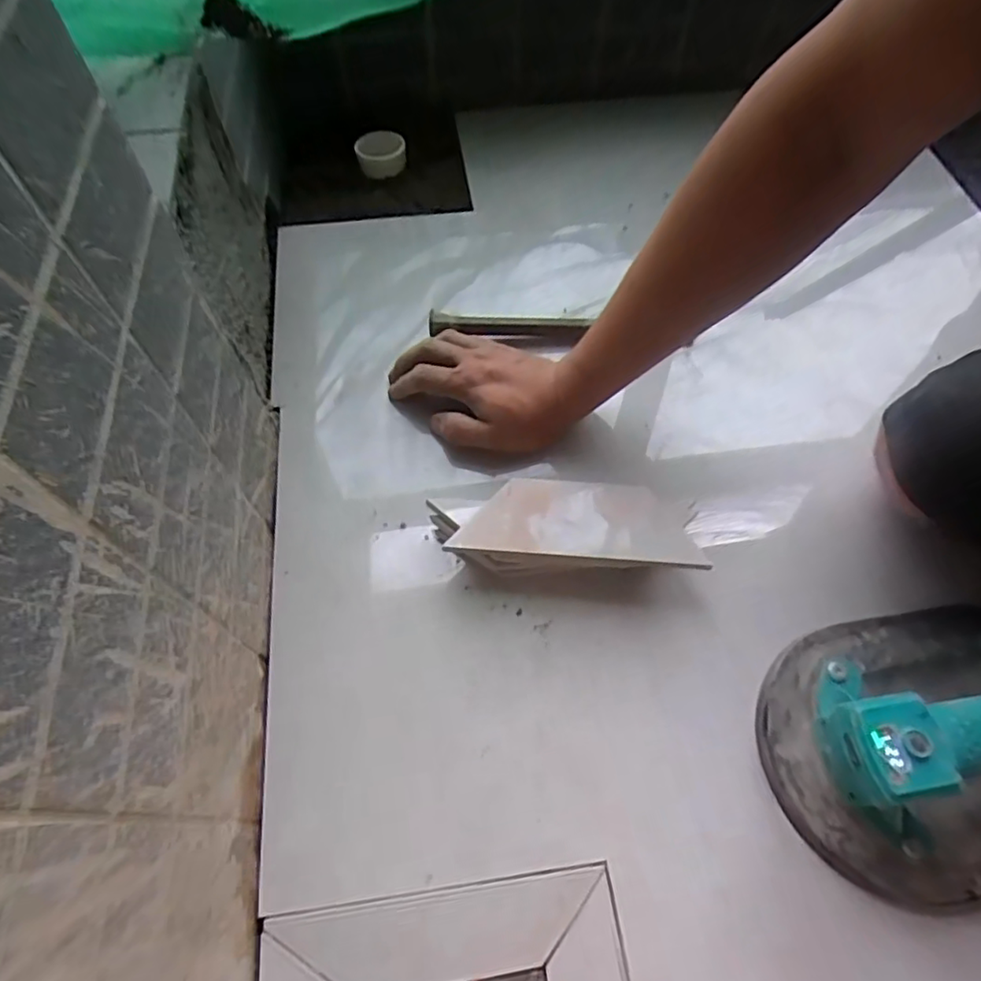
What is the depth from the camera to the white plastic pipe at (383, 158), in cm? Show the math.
Opposite edges: (355, 155), (406, 155)
Real size parallel to the image plane: about 5.8 cm
Size in the image = 406 - 355 = 51 px
Focal length: about 610 px
Depth = focal length * real size / size in the image = 610 * 5.8 / 51 = 69.4 cm
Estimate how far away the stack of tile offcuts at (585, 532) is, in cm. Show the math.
Opposite edges: (435, 523), (679, 519)
Real size parallel to the image plane: about 17.8 cm
Size in the image = sqrt((679 - 435)^2 + (523 - 519)^2) = 244 px
Depth = focal length * real size / size in the image = 610 * 17.8 / 244 = 44.5 cm
